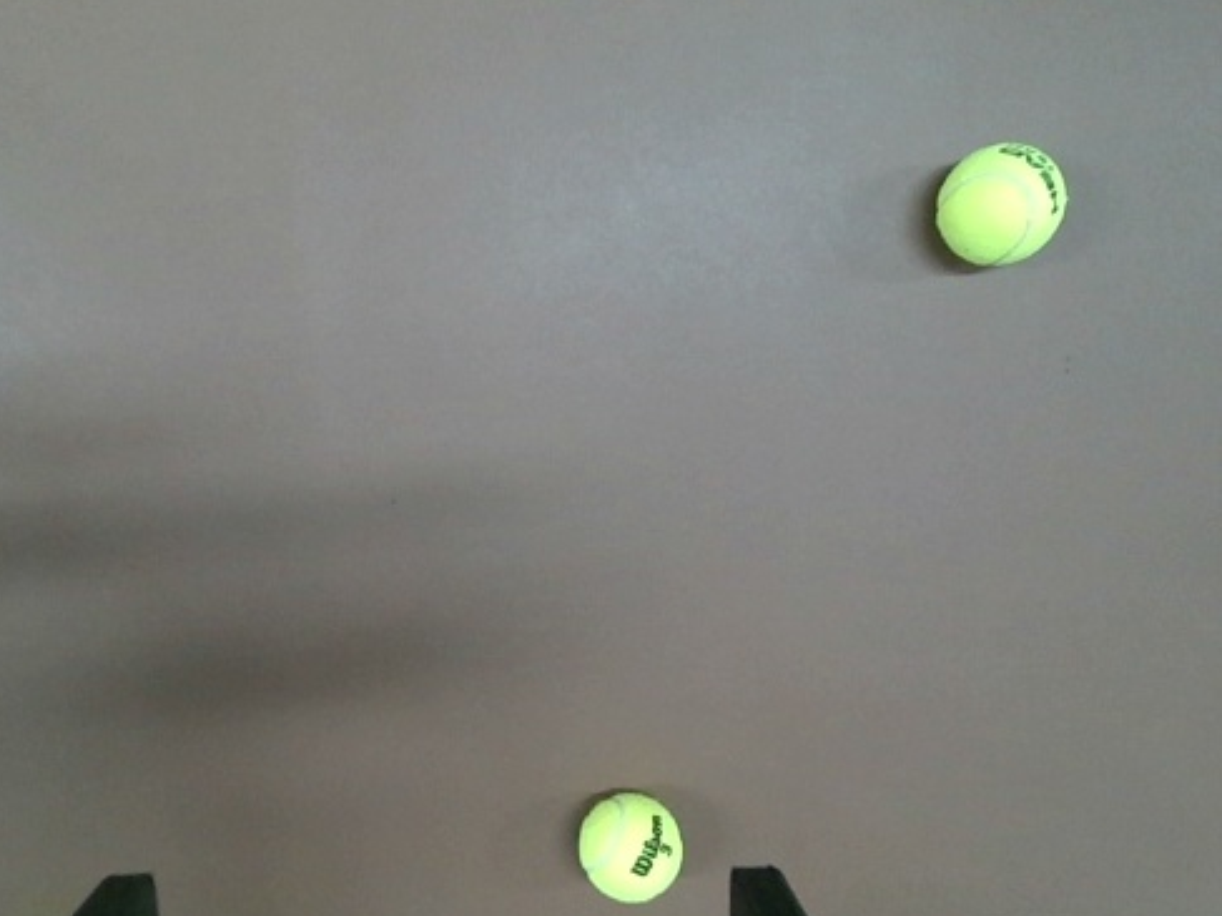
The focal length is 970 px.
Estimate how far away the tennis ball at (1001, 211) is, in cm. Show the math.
Real size ≈ 6.5 cm
Opposite edges: (1001, 144), (1001, 264)
Size in the image = 264 − 144 = 120 px
Distance = focal length × real size ÷ size in the image = 970 × 6.5 ÷ 120 = 52.5 cm
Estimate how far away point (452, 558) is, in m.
0.640
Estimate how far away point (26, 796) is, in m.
0.683
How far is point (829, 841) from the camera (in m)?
0.676
